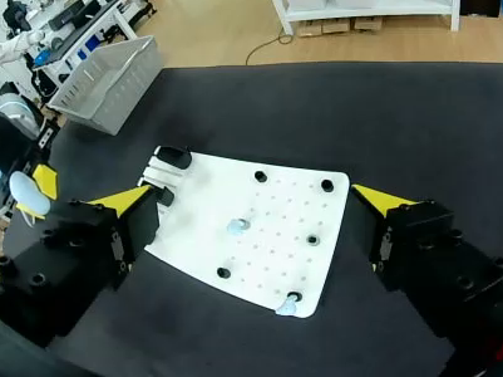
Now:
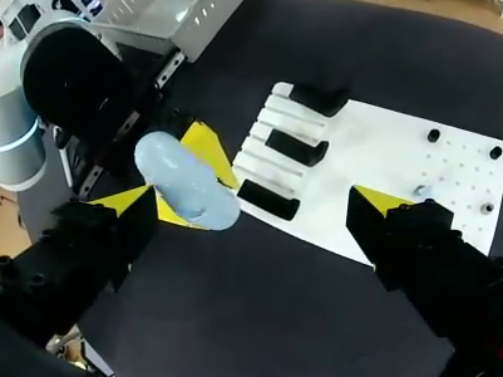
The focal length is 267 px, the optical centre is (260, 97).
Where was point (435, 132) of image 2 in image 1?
[260, 174]
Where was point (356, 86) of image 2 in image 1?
[212, 141]
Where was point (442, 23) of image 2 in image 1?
[300, 68]
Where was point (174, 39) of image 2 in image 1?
[94, 119]
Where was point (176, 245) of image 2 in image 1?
hidden
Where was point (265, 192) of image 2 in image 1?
hidden
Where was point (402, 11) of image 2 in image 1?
[266, 67]
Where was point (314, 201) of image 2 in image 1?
[171, 231]
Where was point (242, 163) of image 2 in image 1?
hidden
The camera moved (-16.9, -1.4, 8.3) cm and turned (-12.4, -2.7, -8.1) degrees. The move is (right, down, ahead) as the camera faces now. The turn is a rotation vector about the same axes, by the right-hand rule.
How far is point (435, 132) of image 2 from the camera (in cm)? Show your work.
Same point in image 1: (260, 174)
Lens distortion: too large to triangulate
Depth ≈ 22.3 cm
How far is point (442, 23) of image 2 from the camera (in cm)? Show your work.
Same point in image 1: (300, 68)
Lens distortion: too large to triangulate
Depth ≈ 31.0 cm
